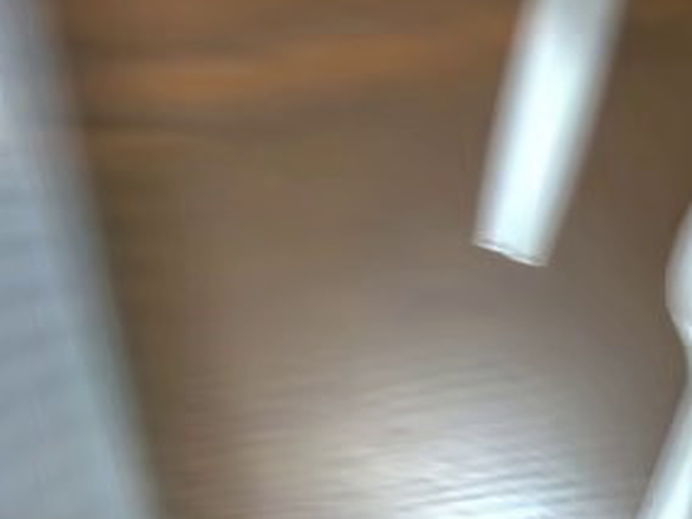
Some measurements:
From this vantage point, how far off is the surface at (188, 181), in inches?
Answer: around 10.0 in
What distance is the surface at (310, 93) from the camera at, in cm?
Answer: around 23.9 cm
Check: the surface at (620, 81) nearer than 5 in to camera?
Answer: no
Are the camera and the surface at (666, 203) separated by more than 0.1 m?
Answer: yes
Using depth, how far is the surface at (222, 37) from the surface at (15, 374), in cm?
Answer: around 12.9 cm
